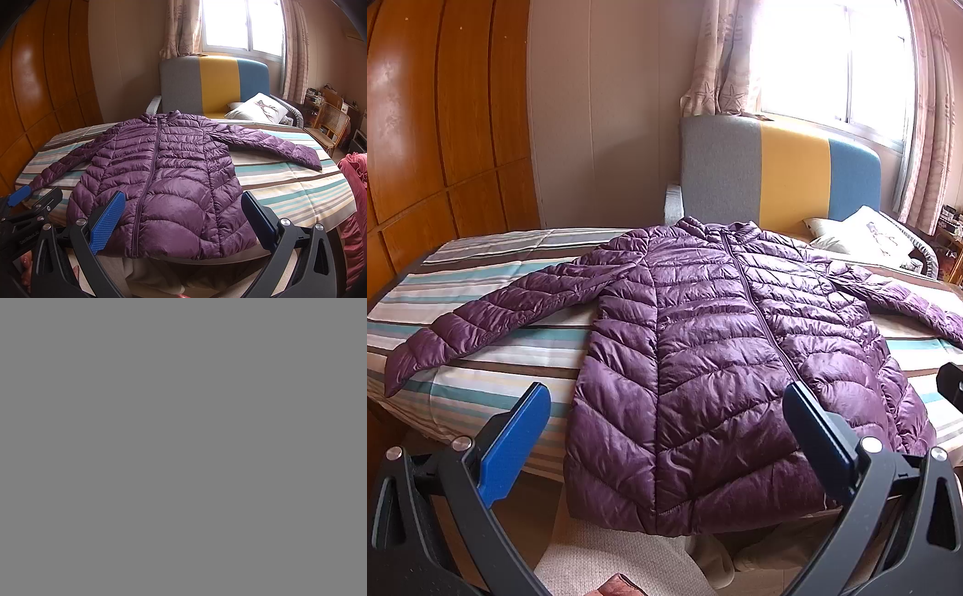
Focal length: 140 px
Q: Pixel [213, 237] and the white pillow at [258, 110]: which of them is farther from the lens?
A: the white pillow at [258, 110]
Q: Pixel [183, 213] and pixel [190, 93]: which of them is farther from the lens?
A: pixel [190, 93]
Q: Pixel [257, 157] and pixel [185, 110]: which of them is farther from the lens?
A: pixel [185, 110]
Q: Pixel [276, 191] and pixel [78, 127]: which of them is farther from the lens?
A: pixel [78, 127]
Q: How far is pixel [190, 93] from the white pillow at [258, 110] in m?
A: approx. 0.620 m
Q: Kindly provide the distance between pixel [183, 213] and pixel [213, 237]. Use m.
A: approx. 0.068 m
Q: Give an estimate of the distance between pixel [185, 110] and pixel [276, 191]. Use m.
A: approx. 1.099 m
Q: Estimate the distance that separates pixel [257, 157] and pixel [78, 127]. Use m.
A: approx. 1.632 m
